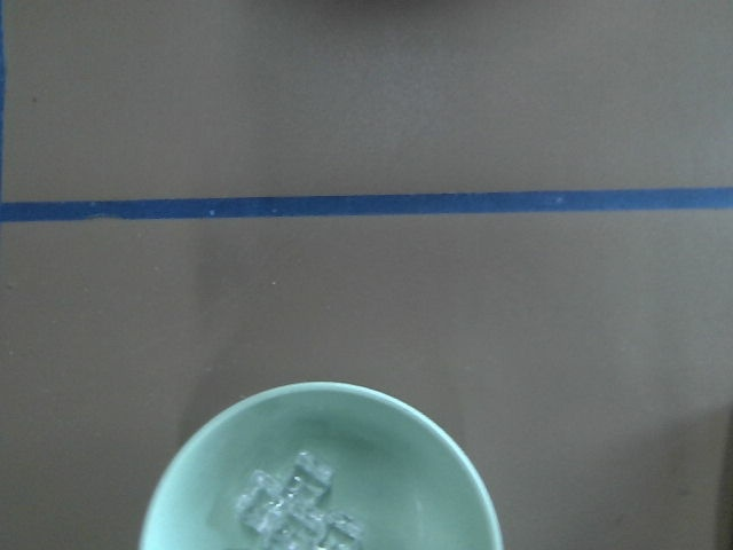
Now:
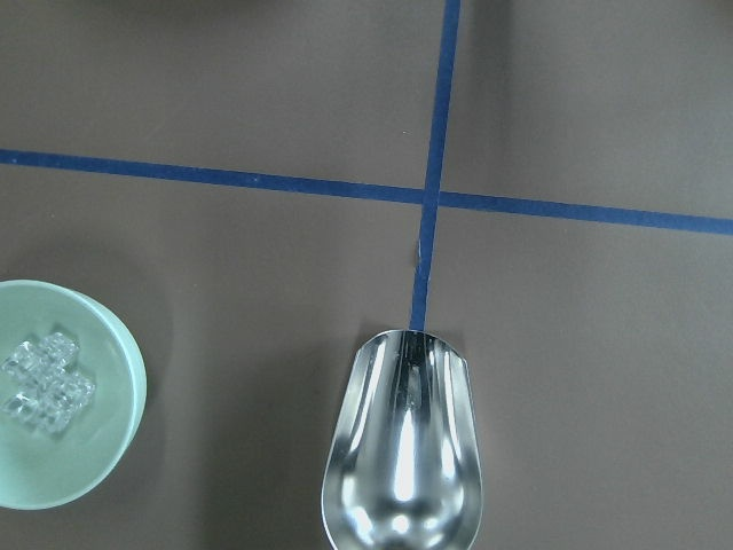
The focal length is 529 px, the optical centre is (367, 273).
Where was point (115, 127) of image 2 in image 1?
[350, 151]
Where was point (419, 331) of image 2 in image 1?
out of view
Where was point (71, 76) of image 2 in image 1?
[281, 88]
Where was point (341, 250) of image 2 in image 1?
[694, 284]
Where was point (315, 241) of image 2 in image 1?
[655, 275]
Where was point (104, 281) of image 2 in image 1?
[358, 367]
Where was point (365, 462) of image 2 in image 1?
out of view
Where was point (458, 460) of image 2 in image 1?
out of view
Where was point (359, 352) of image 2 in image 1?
out of view
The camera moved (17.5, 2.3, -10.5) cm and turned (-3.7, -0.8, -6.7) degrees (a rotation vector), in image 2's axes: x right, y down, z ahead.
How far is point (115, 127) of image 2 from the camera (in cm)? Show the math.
Same point in image 1: (350, 151)
Lens distortion: small
Without the rotation = (350, 151) rotated by (3.7, 0.8, 6.7) degrees = (374, 114)
Shift in x = 374 - 115 = 259 px
Pixels from centre = 374 - 367 = 7 px
Depth = (focal length * move right - pixels from centre * move ahead) / shift = (529 * 17.5 - 7 * (-10.5)) / 259 = (9257.5 - (-73.5)) / 259 = 9331 / 259 = 36.0 cm
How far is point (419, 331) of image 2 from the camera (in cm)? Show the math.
Same point in image 1: out of view, so can't triangulate
Depth ≈ 35.1 cm
